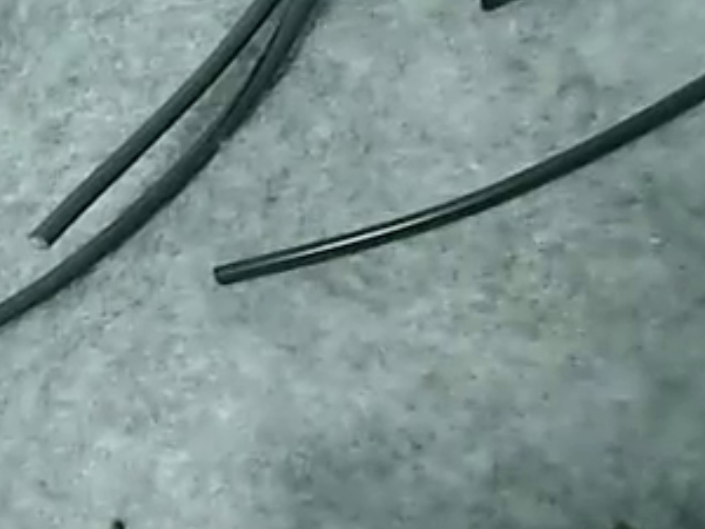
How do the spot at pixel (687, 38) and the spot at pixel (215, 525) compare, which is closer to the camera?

spot at pixel (215, 525)

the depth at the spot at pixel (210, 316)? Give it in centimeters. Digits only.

19.1

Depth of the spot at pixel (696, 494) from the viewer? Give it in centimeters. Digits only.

16.6

